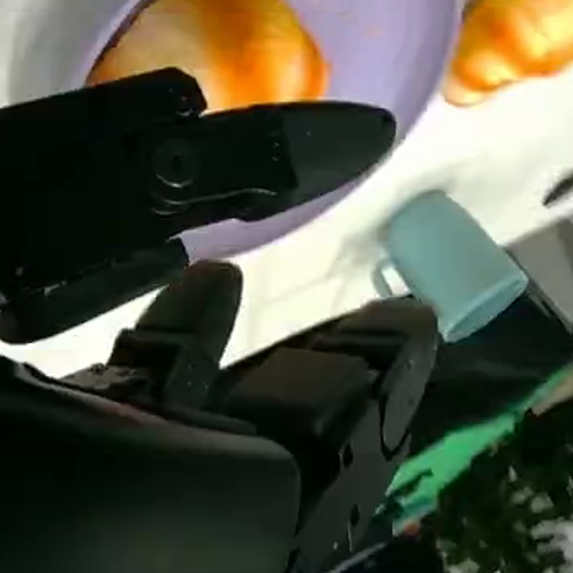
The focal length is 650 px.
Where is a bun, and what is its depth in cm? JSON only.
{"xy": [217, 59], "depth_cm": 21.9}
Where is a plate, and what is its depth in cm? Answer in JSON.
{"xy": [396, 2], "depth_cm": 28.9}
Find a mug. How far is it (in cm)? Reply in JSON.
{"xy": [453, 266], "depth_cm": 46.6}
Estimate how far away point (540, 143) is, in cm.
53.9
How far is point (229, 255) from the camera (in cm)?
35.2
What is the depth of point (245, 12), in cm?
22.4
